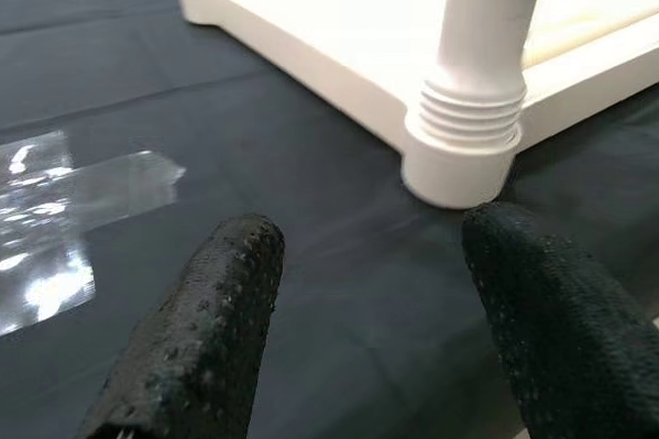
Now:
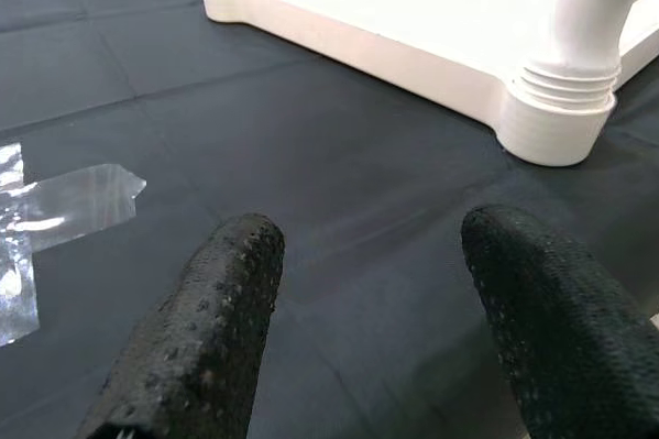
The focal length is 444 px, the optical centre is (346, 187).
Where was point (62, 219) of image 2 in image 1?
[106, 202]
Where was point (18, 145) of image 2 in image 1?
[59, 133]
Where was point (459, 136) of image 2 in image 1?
hidden
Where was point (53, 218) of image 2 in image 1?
[97, 201]
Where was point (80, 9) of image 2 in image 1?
[113, 6]
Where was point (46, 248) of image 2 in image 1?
[94, 227]
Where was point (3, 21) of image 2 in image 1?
[42, 17]
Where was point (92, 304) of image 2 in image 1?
[139, 279]
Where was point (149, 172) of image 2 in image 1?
[185, 160]
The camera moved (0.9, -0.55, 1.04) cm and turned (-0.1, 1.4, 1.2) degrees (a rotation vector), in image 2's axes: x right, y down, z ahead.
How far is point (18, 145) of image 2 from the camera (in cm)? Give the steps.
Match in image 1: (59, 133)
Lens distortion: too large to triangulate
Depth by eye ≈ 24.7 cm
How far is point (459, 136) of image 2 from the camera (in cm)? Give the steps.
Match in image 1: hidden, so can't triangulate
Depth by eye ≈ 27.4 cm
